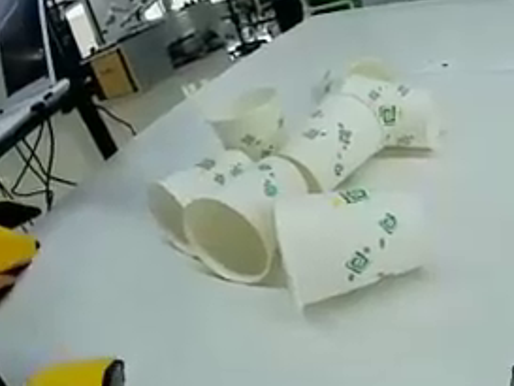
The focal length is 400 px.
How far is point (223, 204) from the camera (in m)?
0.254
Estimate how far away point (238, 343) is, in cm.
23.9
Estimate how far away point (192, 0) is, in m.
5.213
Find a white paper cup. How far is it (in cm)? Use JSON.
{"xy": [339, 136], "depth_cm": 32.9}
